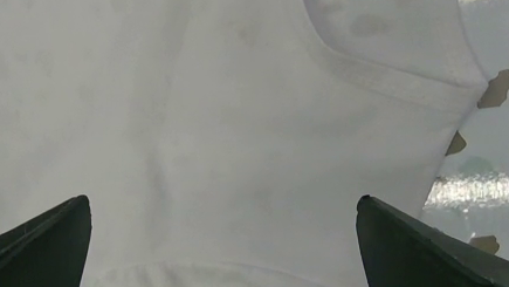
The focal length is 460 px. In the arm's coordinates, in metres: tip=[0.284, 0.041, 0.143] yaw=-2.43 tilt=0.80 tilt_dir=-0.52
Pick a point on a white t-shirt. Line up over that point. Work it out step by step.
White t-shirt: at (70, 29)
Spot straight below the gripper: (298, 153)
Offset right in the image ≈ -0.154 m
Offset up in the image ≈ 0.077 m
Image right, in the arm's axes = (cos(yaw), sin(yaw)) = (cos(-2.43), sin(-2.43)) = (-0.757, -0.653)
Image up, in the arm's axes = (-sin(yaw), cos(yaw)) = (0.653, -0.757)
Move = offset right * image right + offset up * image up = -0.154 * (-0.757, -0.653) + 0.077 * (0.653, -0.757) = (0.167, 0.042) m
New position = tip + move = (0.284, 0.041) + (0.167, 0.042) = (0.451, 0.083) m
Length of the move = sqrt(0.167^2 + 0.042^2) = 0.172 m
Lined up before the move (within 0.02 m)? 0.172 >= 0.02, so no
